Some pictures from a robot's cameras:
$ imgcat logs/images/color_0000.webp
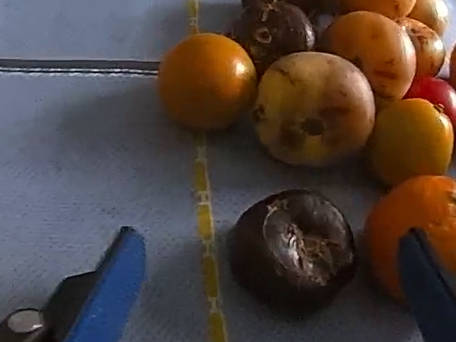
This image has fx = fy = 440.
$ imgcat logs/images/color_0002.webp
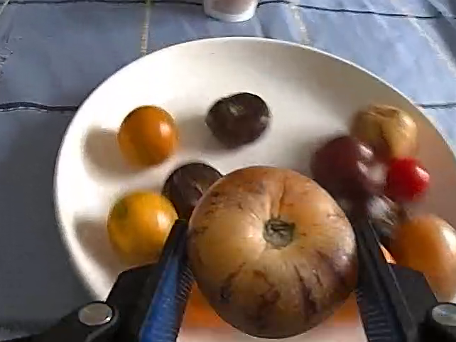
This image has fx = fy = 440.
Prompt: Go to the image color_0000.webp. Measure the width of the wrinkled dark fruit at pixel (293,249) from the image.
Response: 0.039 metres.

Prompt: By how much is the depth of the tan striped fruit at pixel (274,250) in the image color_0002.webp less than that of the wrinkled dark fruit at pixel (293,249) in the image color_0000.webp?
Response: 0.026 metres.

